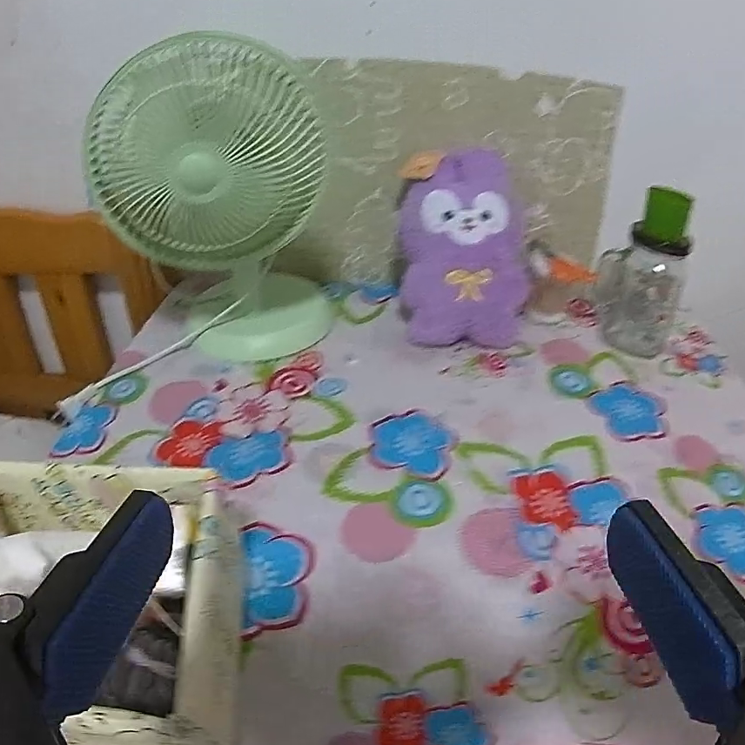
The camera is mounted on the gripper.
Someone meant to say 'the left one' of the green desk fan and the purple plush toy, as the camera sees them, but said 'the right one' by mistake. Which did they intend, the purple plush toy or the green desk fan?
The green desk fan
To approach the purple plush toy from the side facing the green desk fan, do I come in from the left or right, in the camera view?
Left
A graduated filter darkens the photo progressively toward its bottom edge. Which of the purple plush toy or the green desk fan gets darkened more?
The purple plush toy
